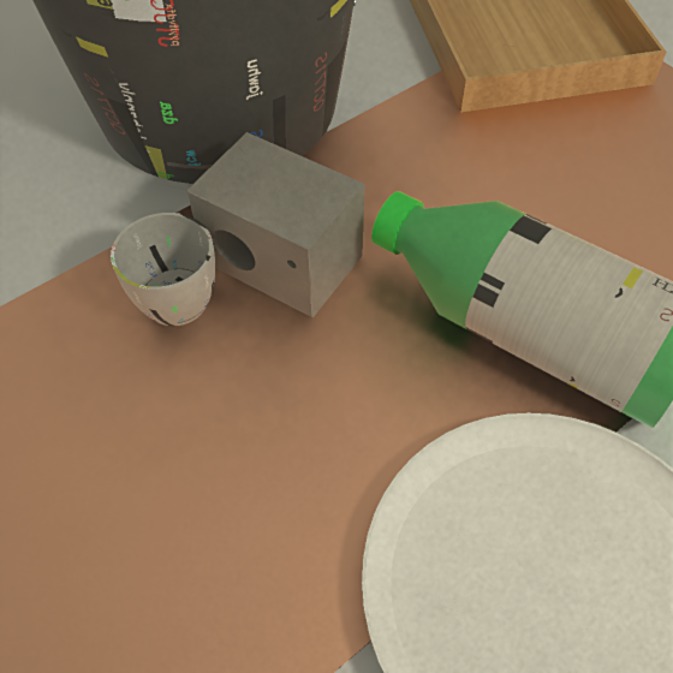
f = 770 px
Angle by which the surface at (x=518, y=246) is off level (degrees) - 12 deg
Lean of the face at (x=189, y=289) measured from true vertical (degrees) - 2 deg
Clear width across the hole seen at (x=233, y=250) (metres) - 0.027 metres
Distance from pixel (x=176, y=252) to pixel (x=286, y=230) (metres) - 0.075 metres
